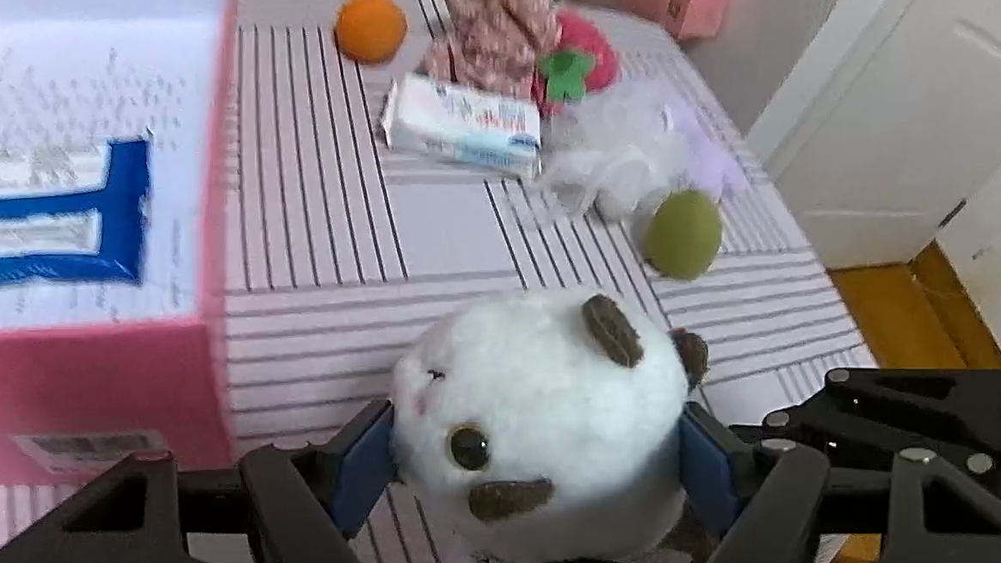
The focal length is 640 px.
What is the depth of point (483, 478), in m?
0.131
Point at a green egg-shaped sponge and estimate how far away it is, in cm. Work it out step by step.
Pixel: (685, 235)
Endpoints: (663, 276), (705, 193)
Apparent size = sqrt((705 - 663)^2 + (276 - 193)^2) = 93 px
Actual size: about 4.9 cm
Distance from the camera = focal length * actual size / apparent size = 640 * 4.9 / 93 = 33.7 cm
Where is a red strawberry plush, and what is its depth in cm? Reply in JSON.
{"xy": [583, 56], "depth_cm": 35.8}
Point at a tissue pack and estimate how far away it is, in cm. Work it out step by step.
Pixel: (466, 126)
Endpoints: (383, 107), (541, 144)
Apparent size = sqrt((541 - 383)^2 + (144 - 107)^2) = 162 px
Actual size: about 8.5 cm
Distance from the camera = focal length * actual size / apparent size = 640 * 8.5 / 162 = 33.6 cm
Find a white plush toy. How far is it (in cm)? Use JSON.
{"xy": [543, 422], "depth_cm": 13.0}
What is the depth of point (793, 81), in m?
0.857
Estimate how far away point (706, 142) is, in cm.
38.0
